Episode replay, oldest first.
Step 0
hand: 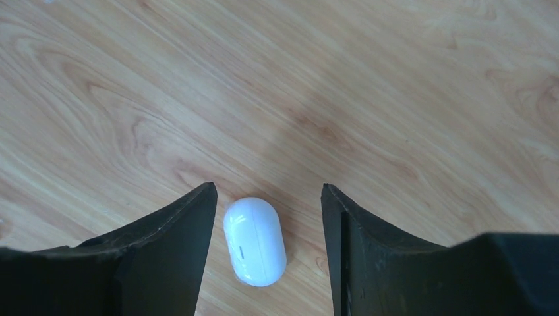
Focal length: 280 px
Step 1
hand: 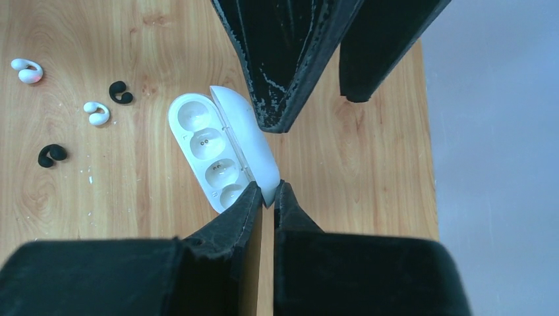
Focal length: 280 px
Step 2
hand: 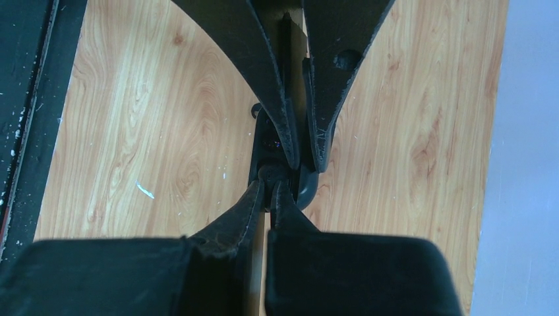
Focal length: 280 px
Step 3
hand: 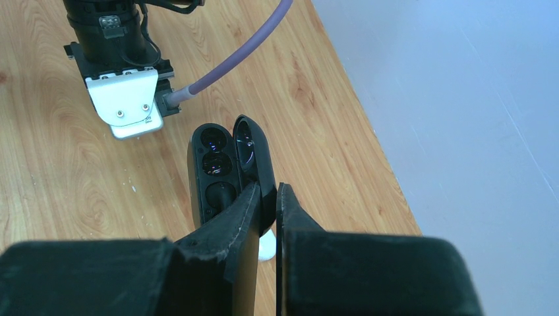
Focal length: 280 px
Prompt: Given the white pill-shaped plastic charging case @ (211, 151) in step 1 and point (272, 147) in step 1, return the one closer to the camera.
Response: The white pill-shaped plastic charging case @ (211, 151) in step 1.

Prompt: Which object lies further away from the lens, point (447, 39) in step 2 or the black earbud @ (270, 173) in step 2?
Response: Point (447, 39) in step 2.

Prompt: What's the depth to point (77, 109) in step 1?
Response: 0.320 m.

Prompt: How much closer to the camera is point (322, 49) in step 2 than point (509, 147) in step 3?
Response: 0.362 m.

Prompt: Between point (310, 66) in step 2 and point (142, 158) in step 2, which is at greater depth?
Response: Point (142, 158) in step 2.

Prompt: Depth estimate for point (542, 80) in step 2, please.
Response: 0.483 m.

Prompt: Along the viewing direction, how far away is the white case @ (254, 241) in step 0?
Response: 0.191 m.

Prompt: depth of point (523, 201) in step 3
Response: 0.444 m.

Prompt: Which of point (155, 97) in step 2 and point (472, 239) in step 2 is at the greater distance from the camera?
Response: Point (472, 239) in step 2.

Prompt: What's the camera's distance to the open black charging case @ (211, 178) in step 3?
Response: 0.145 m.

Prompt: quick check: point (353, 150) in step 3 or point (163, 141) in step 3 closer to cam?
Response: Point (163, 141) in step 3.

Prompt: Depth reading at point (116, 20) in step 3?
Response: 0.244 m.

